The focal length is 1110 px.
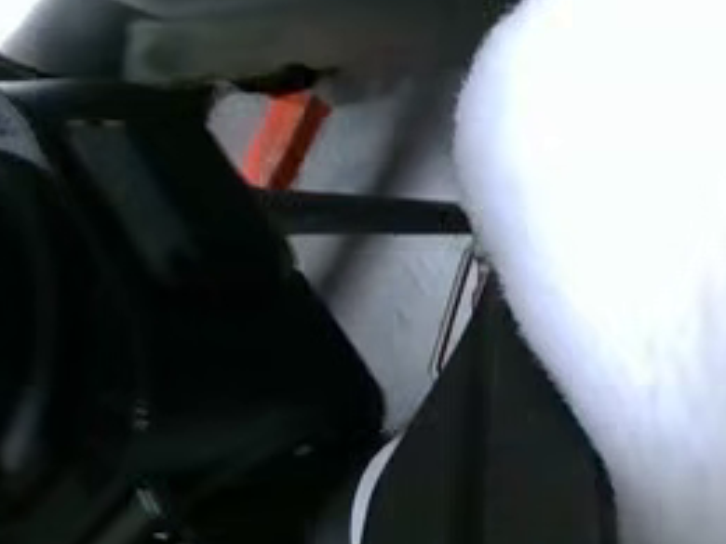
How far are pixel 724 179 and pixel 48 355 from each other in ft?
0.626

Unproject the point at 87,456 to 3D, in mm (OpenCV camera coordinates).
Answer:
(-54, 36, 239)

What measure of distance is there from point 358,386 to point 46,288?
85mm

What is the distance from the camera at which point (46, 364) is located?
0.231 meters

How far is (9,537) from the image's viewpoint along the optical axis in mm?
240

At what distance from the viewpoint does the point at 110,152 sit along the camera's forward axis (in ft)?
0.863

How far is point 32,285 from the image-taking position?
23.4 centimetres

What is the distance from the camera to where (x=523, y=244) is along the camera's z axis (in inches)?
2.60

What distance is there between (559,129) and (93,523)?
0.197m

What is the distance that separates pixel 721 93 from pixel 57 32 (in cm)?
29.5

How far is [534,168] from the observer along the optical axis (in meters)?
0.065

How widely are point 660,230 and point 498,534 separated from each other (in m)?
0.019

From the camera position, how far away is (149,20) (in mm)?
334

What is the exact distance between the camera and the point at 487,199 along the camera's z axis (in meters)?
0.068

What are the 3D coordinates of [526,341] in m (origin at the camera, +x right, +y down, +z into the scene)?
(0.010, 0.004, 0.070)

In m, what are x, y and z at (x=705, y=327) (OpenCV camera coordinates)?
(0.019, 0.003, 0.060)

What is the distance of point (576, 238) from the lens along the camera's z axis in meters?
0.063
